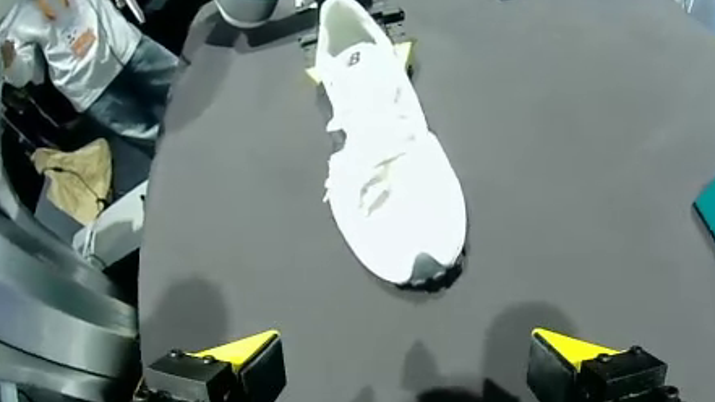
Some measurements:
A gripper closing on the shoe at 393,196 needs an opening of about 0.09 meters.
The z-distance from the camera to the shoe at 393,196 is 0.25 meters.
